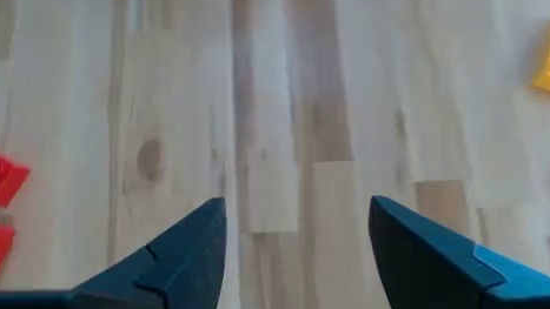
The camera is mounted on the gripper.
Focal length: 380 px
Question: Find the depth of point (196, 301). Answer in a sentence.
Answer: Point (196, 301) sits about 7.7 centimeters away.

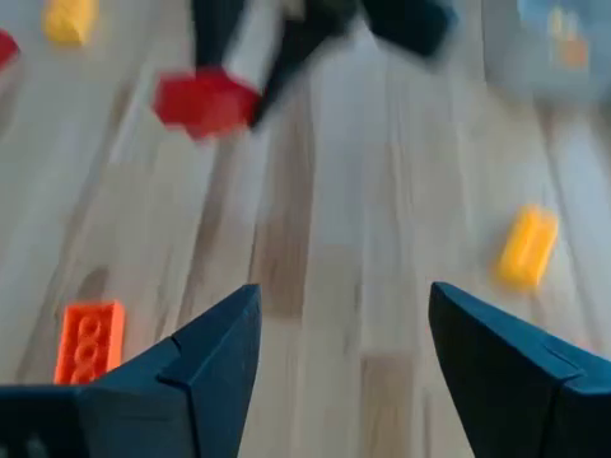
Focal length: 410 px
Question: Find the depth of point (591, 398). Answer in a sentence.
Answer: Point (591, 398) sits about 5.2 centimeters away.

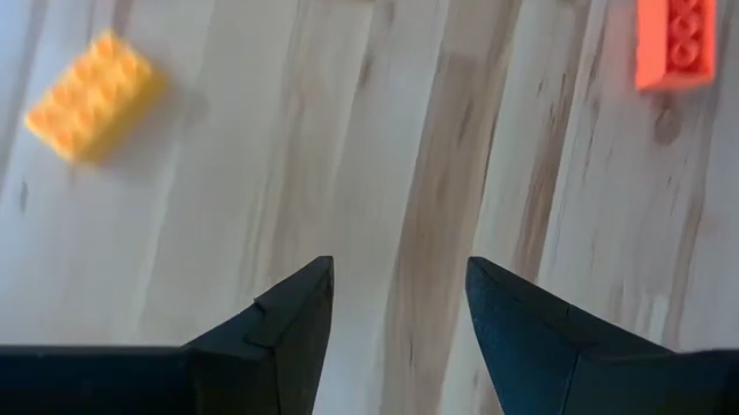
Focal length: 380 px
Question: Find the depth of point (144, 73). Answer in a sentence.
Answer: Point (144, 73) sits about 19.5 centimeters away.

